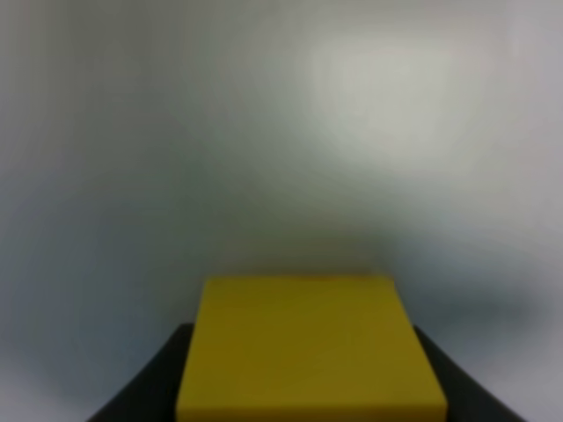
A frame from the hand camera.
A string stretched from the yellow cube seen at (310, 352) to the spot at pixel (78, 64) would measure 8 cm.
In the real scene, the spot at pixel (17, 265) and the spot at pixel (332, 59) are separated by 9 cm, point to point.
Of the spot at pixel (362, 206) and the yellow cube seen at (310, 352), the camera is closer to the yellow cube seen at (310, 352).
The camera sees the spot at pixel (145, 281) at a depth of 13 cm.
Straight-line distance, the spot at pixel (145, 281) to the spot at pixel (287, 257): 4 cm.
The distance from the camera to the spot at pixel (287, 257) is 13 cm.
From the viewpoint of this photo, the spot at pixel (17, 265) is 13 cm away.
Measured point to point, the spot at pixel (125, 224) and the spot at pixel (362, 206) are 6 cm apart.
